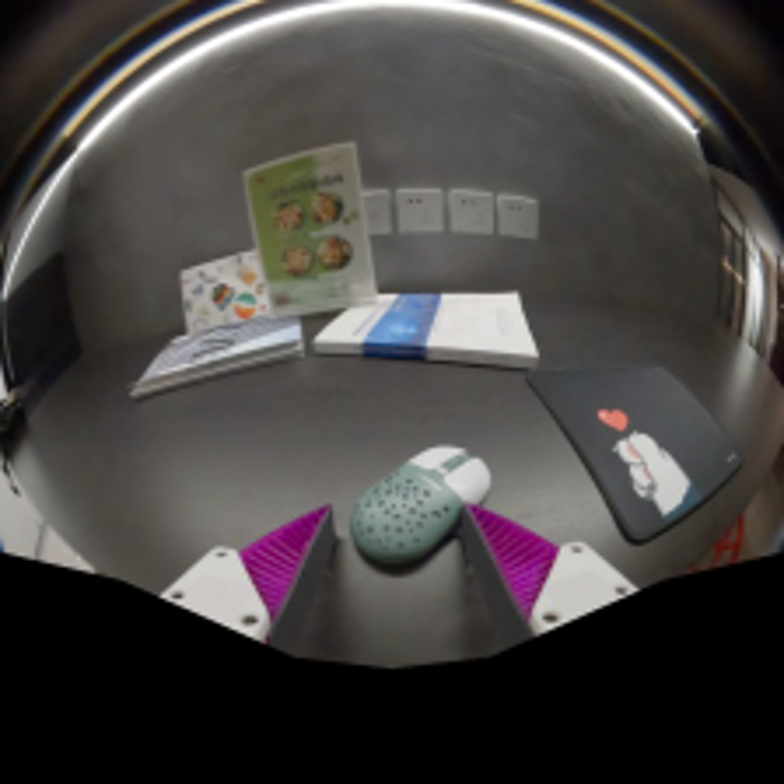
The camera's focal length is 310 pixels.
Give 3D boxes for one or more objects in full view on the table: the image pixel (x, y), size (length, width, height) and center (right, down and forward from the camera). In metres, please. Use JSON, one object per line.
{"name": "green computer mouse", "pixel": [407, 512], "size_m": [0.093, 0.046, 0.040], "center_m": [0.020, 0.073, 0.179]}

